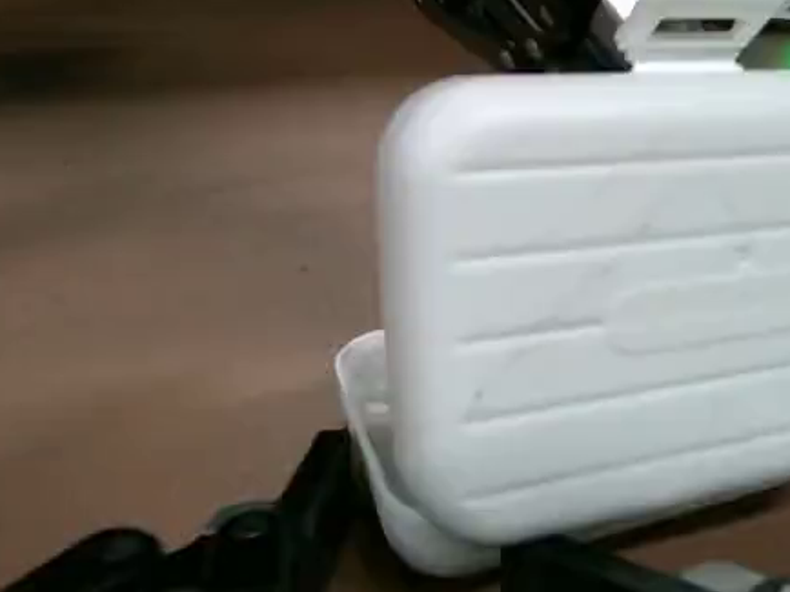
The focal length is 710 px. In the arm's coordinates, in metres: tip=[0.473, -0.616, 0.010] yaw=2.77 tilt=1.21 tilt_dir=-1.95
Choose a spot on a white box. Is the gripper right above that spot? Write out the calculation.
White box: at (672, 299)
Going straight down, the gripper lands at: (438, 503)
Offset right in the image ≈ 0.037 m
Offset up in the image ≈ -0.026 m (measured parallel to the ground, though from here the point appears above the landing spot)
Image right, in the arm's axes = (cos(yaw), sin(yaw)) = (cos(2.77), sin(2.77)) = (-0.932, 0.363)
Image up, in the arm's axes = (-sin(yaw), cos(yaw)) = (-0.363, -0.932)
Move = offset right · image right + offset up · image up = 0.037 · (-0.932, 0.363) + (-0.026) · (-0.363, -0.932) = (-0.025, 0.038) m
Goal = tip + move = (0.473, -0.616) + (-0.025, 0.038) = (0.448, -0.578) m
Length of the move = √((-0.025)² + 0.038²) = 0.045 m
Lined up (within 0.02 m)? 0.045 ≥ 0.02, so no
